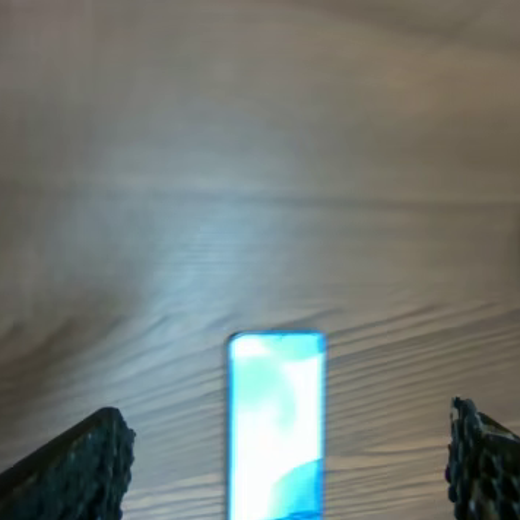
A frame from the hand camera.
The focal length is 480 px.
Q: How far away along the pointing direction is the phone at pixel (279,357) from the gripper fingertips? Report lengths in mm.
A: 222mm
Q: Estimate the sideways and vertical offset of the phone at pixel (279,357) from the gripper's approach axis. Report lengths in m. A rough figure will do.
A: 0.01m to the left / 0.15m down
